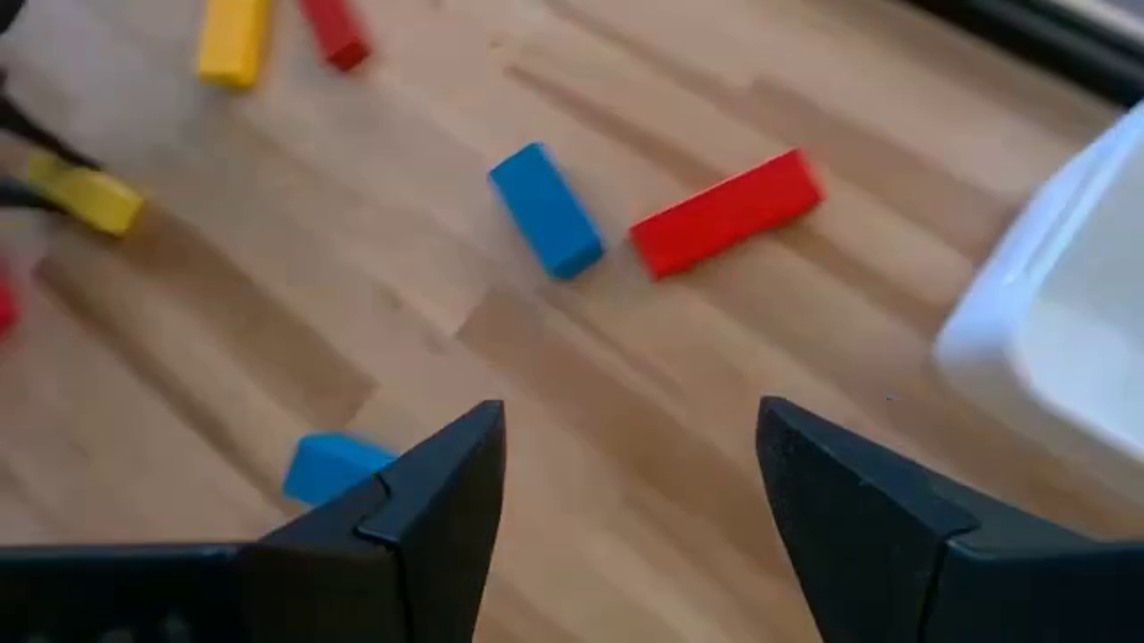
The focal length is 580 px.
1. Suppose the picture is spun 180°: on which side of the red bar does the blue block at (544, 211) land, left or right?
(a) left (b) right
(b)
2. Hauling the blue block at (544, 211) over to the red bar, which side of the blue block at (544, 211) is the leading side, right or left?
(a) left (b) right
(b)
